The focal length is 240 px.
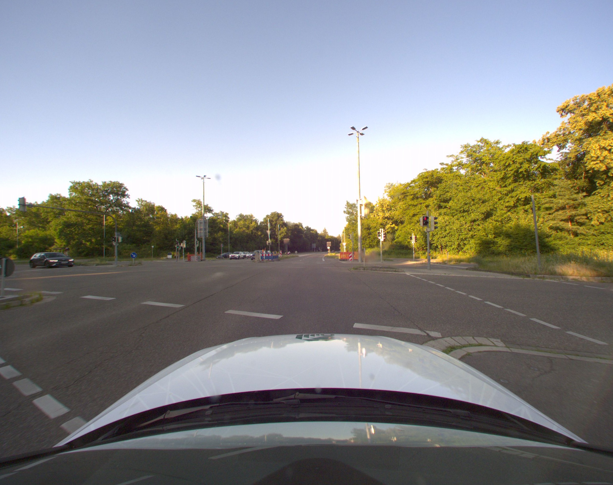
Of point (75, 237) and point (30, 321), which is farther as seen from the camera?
point (75, 237)

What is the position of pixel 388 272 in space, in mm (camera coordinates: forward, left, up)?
(13047, -4609, -1654)

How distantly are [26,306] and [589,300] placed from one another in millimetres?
15314

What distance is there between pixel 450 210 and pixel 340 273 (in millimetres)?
33630

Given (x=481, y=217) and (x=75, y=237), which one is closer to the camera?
(x=481, y=217)

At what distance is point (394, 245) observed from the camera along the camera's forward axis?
46438mm

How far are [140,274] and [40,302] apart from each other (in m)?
8.08

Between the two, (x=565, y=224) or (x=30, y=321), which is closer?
(x=30, y=321)

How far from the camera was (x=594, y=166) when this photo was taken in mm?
24002

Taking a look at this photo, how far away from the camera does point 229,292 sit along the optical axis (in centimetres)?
821

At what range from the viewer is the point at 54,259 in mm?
24442

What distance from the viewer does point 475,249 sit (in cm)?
3010

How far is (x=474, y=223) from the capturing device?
3201 centimetres

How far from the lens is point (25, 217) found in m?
78.7

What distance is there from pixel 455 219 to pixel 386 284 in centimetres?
2875

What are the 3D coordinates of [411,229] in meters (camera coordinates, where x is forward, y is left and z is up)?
(38.87, -17.57, 2.05)

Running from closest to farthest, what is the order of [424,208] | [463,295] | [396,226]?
[463,295] → [424,208] → [396,226]

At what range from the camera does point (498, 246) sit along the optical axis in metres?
28.4

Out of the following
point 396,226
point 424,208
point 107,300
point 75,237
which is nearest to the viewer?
point 107,300

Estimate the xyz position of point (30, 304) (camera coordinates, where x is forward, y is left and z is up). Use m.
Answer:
(7.15, 8.08, -1.80)

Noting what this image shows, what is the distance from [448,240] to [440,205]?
9754 millimetres

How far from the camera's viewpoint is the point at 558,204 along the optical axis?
27.0 metres

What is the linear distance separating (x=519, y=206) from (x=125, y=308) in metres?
46.9
